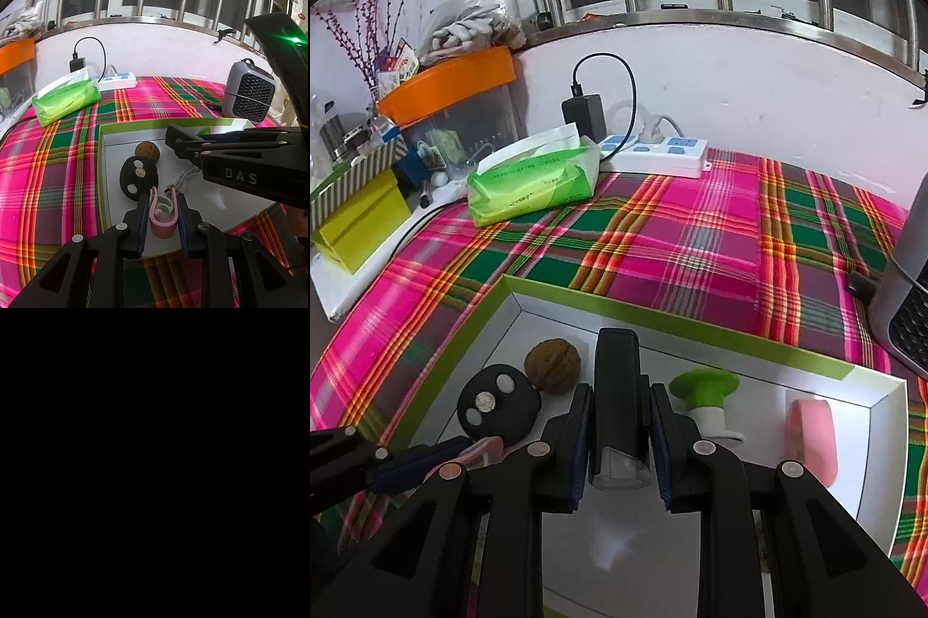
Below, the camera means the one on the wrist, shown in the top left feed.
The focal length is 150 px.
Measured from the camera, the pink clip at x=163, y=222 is 10.5 centimeters away.
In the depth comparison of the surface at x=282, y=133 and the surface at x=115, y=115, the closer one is the surface at x=282, y=133.
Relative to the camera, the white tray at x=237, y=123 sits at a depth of 21.7 centimeters.
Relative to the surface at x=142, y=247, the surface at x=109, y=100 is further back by 21.8 centimeters.
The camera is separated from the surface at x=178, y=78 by 46.0 centimeters.
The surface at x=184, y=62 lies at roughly 44.6 centimeters from the camera.
